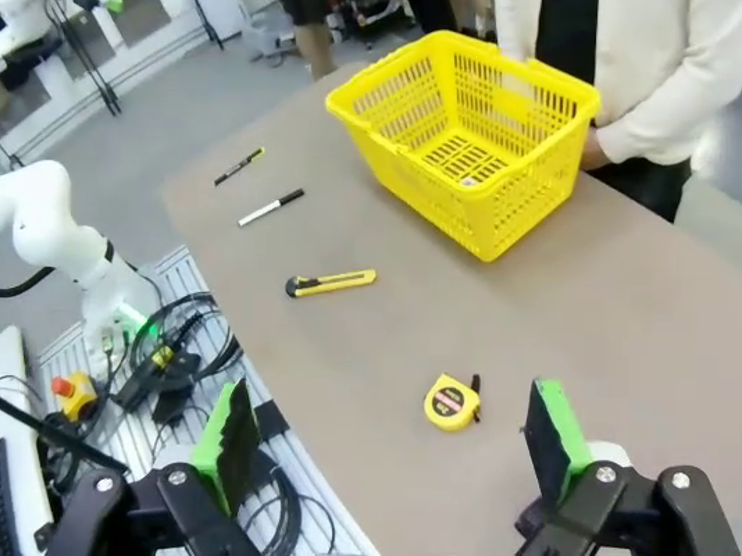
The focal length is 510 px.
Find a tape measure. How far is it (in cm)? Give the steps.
Location: (452, 402)
Edges: (424, 403), (480, 403)
Apparent size = 480 − 424 = 56 px
True size ≈ 6.6 cm
Depth = focal length × true size ÷ apparent size = 510 × 6.6 ÷ 56 = 60.1 cm
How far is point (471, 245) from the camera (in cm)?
69.8
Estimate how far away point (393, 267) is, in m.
0.76
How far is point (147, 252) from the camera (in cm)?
235.3
